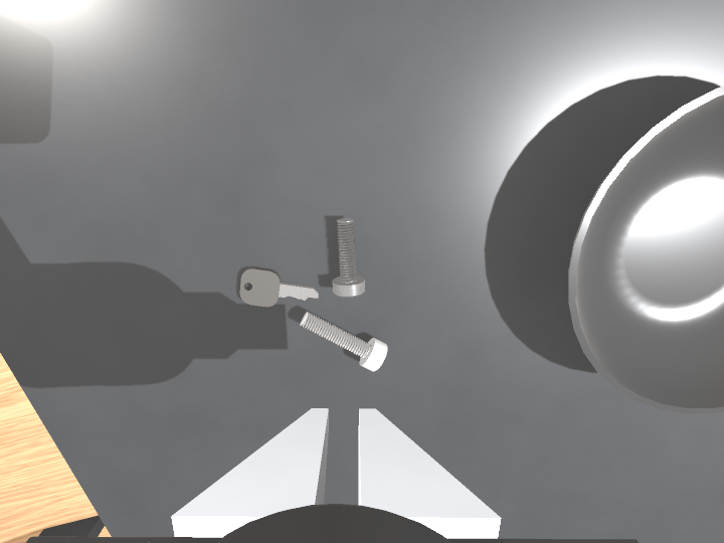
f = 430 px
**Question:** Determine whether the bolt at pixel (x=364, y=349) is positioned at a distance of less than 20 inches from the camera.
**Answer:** Yes

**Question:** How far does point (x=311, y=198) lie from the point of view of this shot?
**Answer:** 7.8 inches

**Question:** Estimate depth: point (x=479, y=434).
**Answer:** 9.4 inches

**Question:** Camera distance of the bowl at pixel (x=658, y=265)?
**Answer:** 8.2 inches

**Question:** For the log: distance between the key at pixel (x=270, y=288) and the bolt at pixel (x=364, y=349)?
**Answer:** 2.1 inches

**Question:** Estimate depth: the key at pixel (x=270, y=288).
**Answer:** 8.1 inches

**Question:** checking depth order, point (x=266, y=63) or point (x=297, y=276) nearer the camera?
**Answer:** Point (x=266, y=63)

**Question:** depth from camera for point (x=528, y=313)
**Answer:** 8.6 inches

